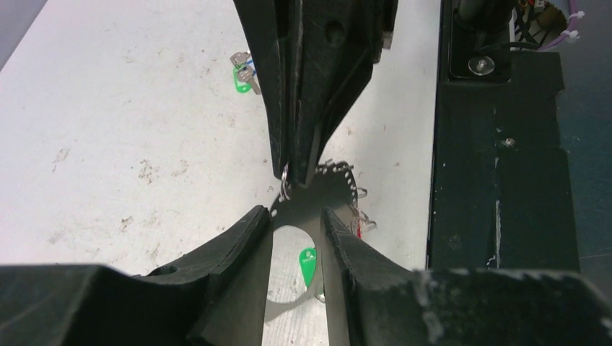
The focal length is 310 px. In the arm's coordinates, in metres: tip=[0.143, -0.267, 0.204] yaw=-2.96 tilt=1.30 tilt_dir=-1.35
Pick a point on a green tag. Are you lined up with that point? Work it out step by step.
Green tag: at (307, 257)
Going straight down, the gripper lands at: (326, 268)
Gap right in the image ≈ -0.020 m
Gap up in the image ≈ 0.011 m
Image right, in the arm's axes = (cos(yaw), sin(yaw)) = (cos(-2.96), sin(-2.96)) = (-0.984, -0.181)
Image up, in the arm's axes = (-sin(yaw), cos(yaw)) = (0.181, -0.984)
Move = gap right * image right + gap up * image up = -0.020 * (-0.984, -0.181) + 0.011 * (0.181, -0.984) = (0.022, -0.007) m
New position = tip + move = (0.143, -0.267) + (0.022, -0.007) = (0.165, -0.274) m
Distance to move = sqrt(0.022^2 + (-0.007)^2) = 0.023 m
Lined up (within 0.02 m)? 0.023 >= 0.02, so no
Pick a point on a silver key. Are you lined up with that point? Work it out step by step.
Silver key: at (245, 72)
Going straight down, the gripper lands at: (326, 268)
Gap right in the image ≈ -0.109 m
Gap up in the image ≈ 0.266 m
Image right, in the arm's axes = (cos(yaw), sin(yaw)) = (cos(-2.96), sin(-2.96)) = (-0.984, -0.181)
Image up, in the arm's axes = (-sin(yaw), cos(yaw)) = (0.181, -0.984)
Move = gap right * image right + gap up * image up = -0.109 * (-0.984, -0.181) + 0.266 * (0.181, -0.984) = (0.155, -0.242) m
New position = tip + move = (0.143, -0.267) + (0.155, -0.242) = (0.298, -0.509) m
Distance to move = sqrt(0.155^2 + (-0.242)^2) = 0.287 m
Lined up (within 0.02 m)? 0.287 >= 0.02, so no
